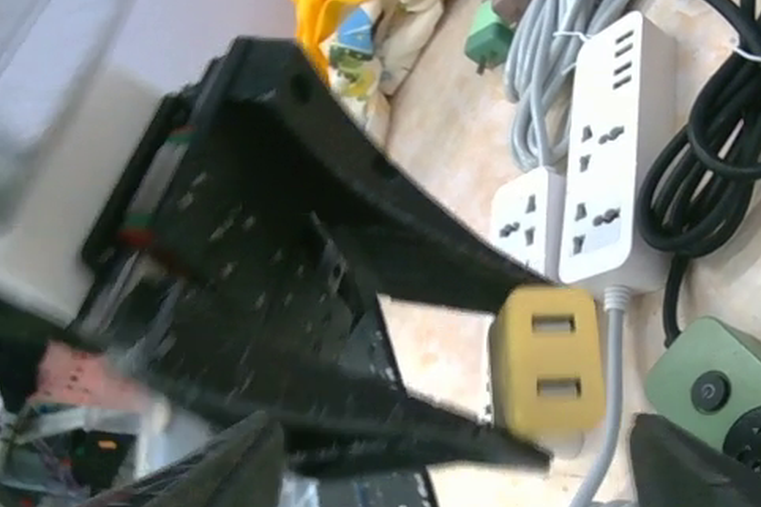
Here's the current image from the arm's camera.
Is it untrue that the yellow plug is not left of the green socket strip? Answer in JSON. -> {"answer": "yes"}
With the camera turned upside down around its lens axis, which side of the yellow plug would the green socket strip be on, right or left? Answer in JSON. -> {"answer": "left"}
